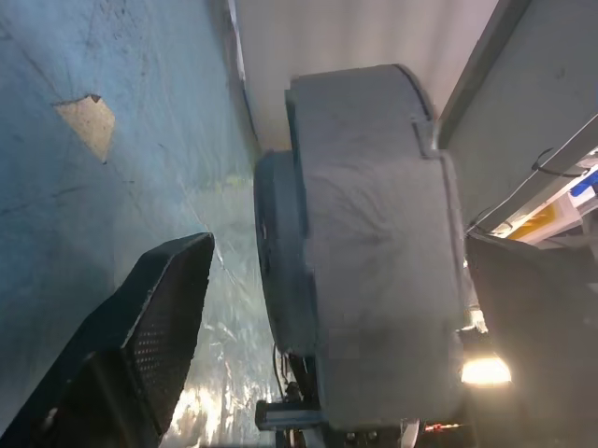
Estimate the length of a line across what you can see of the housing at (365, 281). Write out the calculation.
Actual size ≈ 7.4 cm
Edge pixels: (339, 71), (383, 426)
Size in pixels = √((383 - 339)² + (426 - 71)²) = 358 px
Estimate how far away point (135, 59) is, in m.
0.177
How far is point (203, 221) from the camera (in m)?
0.289
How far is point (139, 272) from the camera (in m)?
0.076
